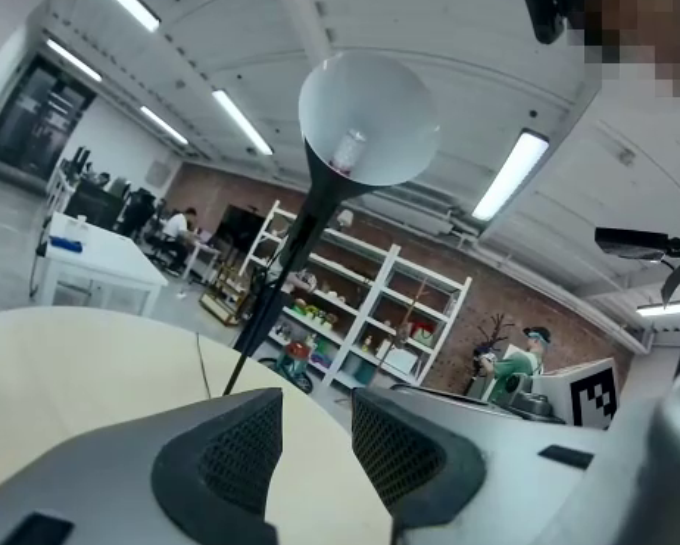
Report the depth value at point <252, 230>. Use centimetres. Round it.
368
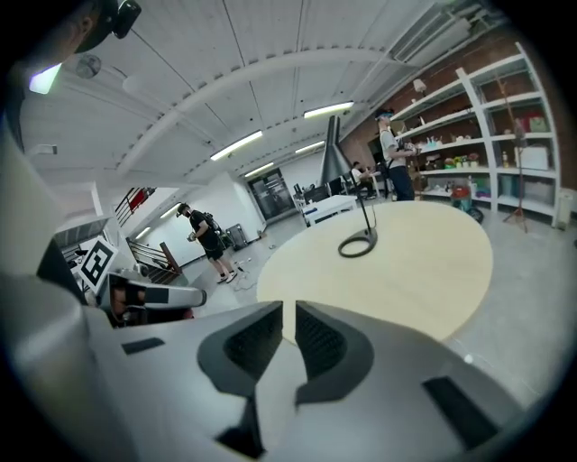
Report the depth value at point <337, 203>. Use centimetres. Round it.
146
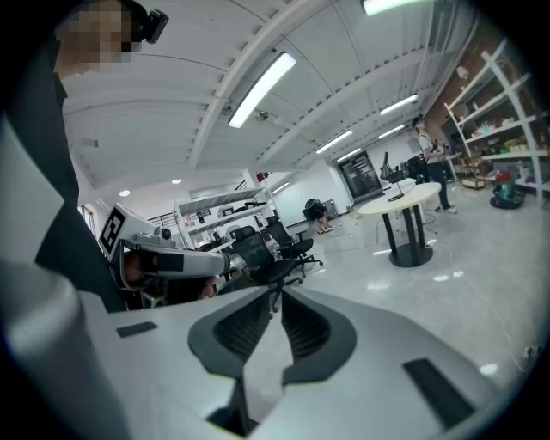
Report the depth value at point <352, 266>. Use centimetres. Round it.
165
